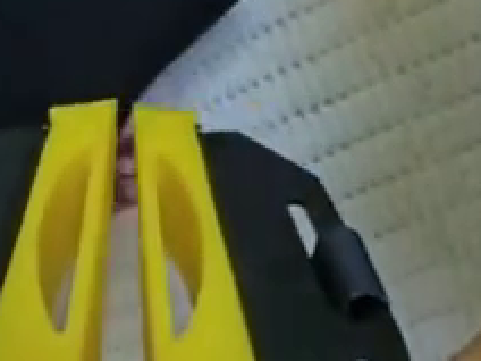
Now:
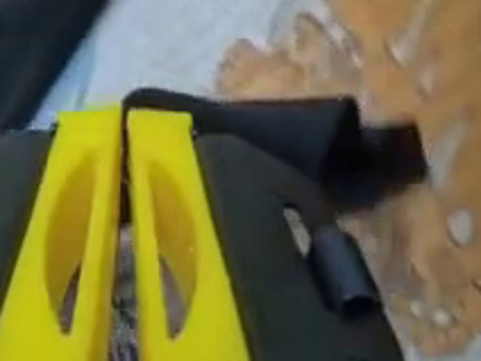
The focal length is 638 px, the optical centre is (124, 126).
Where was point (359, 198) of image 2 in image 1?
out of view
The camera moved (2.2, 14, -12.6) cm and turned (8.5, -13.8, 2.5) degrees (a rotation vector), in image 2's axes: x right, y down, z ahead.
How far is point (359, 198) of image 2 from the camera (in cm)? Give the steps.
In image 1: out of view, so can't triangulate
Depth by eye ≈ 22.5 cm
